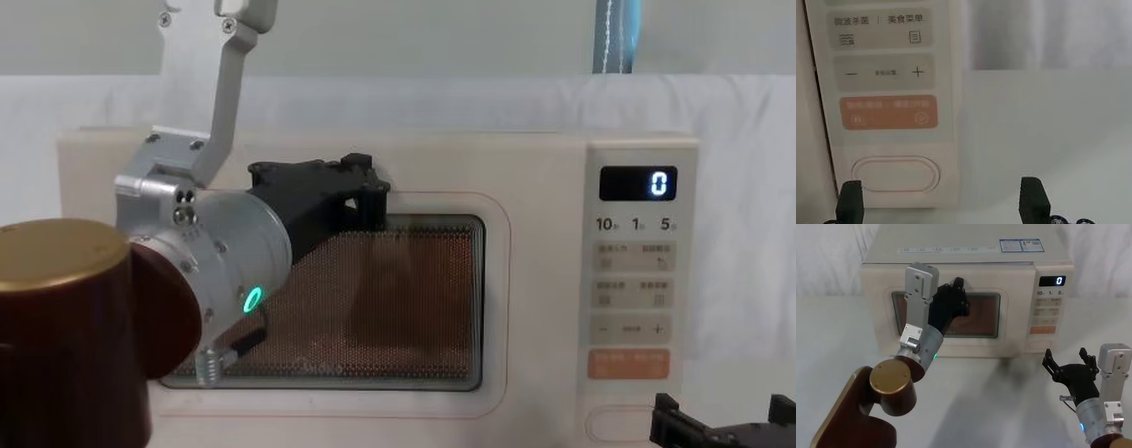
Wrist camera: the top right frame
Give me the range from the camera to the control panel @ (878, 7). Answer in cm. The control panel @ (878, 7) sits about 21.7 centimeters away.
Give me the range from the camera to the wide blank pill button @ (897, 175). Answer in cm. The wide blank pill button @ (897, 175) sits about 26.0 centimeters away.
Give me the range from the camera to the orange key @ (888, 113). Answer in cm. The orange key @ (888, 113) sits about 24.2 centimeters away.
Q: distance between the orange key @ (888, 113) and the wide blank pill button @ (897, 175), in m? Roughly 0.047 meters.
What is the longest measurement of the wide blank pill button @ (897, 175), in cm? Approximately 5.8 centimeters.
